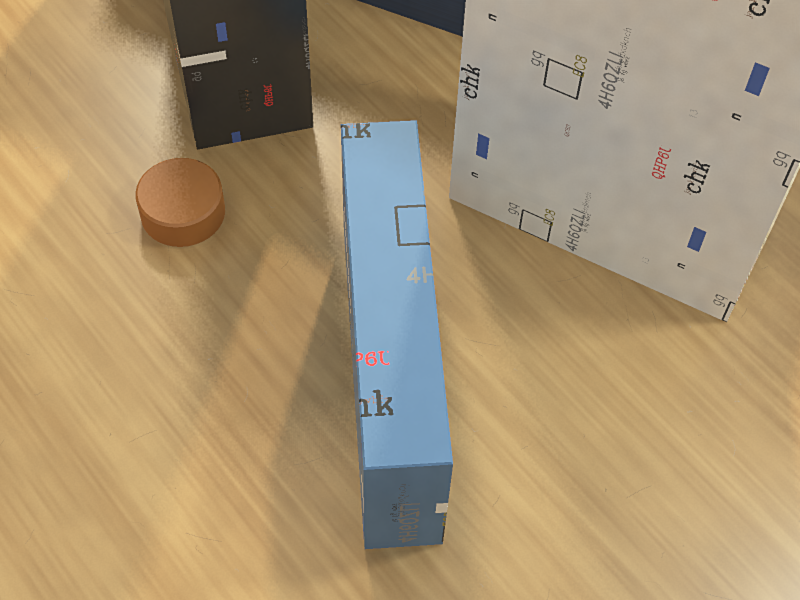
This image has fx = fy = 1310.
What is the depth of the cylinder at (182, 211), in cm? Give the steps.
True span: about 4.7 cm
Edge pixels: (170, 159), (191, 245)
Span in pixels = sqrt((191 - 170)^2 + (245 - 159)^2) = 89 px
Distance = focal length * true span / span in pixels = 1310 * 4.7 / 89 = 69.2 cm
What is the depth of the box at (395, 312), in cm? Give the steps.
True span: about 19.2 cm
Edge pixels: (383, 122), (411, 545)
Span in pixels = sqrt((411 - 383)^2 + (545 - 122)^2) = 424 px
Distance = focal length * true span / span in pixels = 1310 * 19.2 / 424 = 59.3 cm
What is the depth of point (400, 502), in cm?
54.3
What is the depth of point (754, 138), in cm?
54.3
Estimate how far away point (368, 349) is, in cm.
53.9
